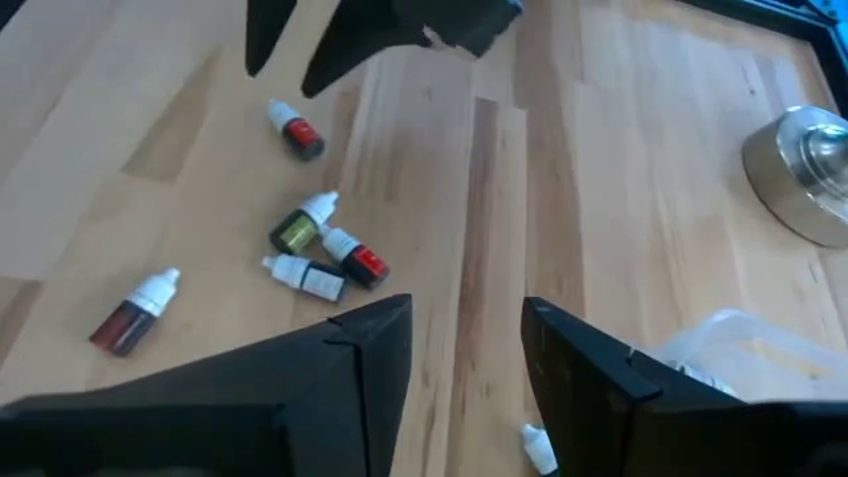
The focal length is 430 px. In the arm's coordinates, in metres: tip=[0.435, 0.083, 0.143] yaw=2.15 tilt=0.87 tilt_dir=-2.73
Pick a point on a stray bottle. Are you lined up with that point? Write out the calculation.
Stray bottle: at (130, 319)
Spot straight below the gripper: (402, 399)
Offset right in the image: about -0.135 m
Offset up in the image: about 0.029 m
Image right, in the arm's axes = (cos(yaw), sin(yaw)) = (cos(2.15), sin(2.15)) = (-0.547, 0.837)
Image up, in the arm's axes = (-sin(yaw), cos(yaw)) = (-0.837, -0.547)
Move = offset right * image right + offset up * image up = -0.135 * (-0.547, 0.837) + 0.029 * (-0.837, -0.547) = (0.050, -0.129) m
Target = tip + move = (0.435, 0.083) + (0.050, -0.129) = (0.485, -0.046) m
Distance to move = sqrt(0.050^2 + (-0.129)^2) = 0.138 m
Lined up (within 0.02 m)? 0.138 >= 0.02, so no
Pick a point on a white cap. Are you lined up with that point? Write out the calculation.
White cap: at (151, 297)
Spot straight below the gripper: (402, 399)
Offset right in the image: about -0.130 m
Offset up in the image: about 0.041 m
Image right, in the arm's axes = (cos(yaw), sin(yaw)) = (cos(2.15), sin(2.15)) = (-0.547, 0.837)
Image up, in the arm's axes = (-sin(yaw), cos(yaw)) = (-0.837, -0.547)
Move = offset right * image right + offset up * image up = -0.130 * (-0.547, 0.837) + 0.041 * (-0.837, -0.547) = (0.037, -0.131) m
Target = tip + move = (0.435, 0.083) + (0.037, -0.131) = (0.472, -0.048) m
Distance to move = sqrt(0.037^2 + (-0.131)^2) = 0.136 m
Lined up (within 0.02 m)? 0.136 >= 0.02, so no
